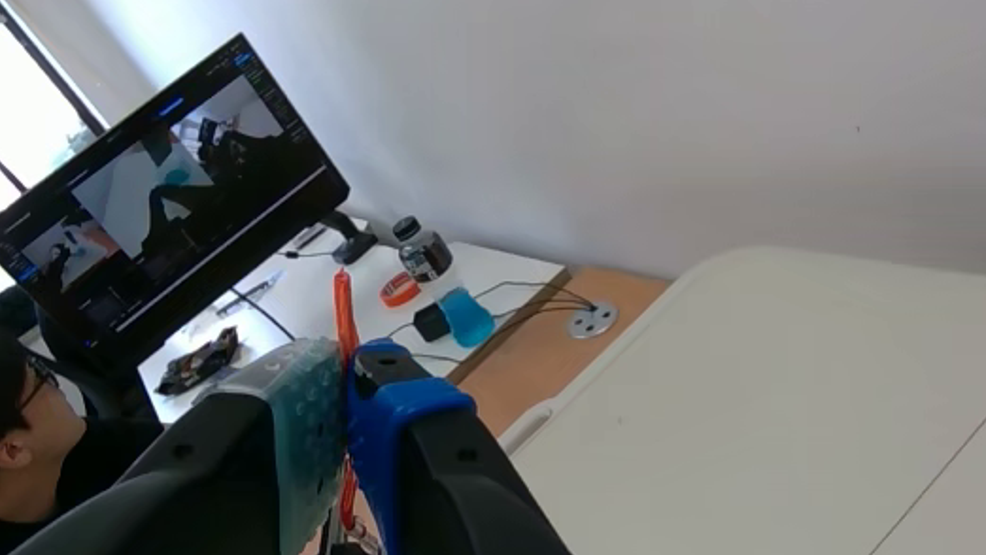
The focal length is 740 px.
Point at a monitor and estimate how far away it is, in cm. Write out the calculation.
Position in the image: (153, 221)
Edge pixels: (42, 308), (297, 113)
Apparent size = √((297 - 42)² + (308 - 113)²) = 321 px
Actual size ≈ 61.3 cm
Depth = focal length · actual size / apparent size = 740 · 61.3 / 321 = 141.3 cm
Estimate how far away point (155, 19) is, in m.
2.130
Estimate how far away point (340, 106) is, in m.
1.525
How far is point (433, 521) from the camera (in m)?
0.090
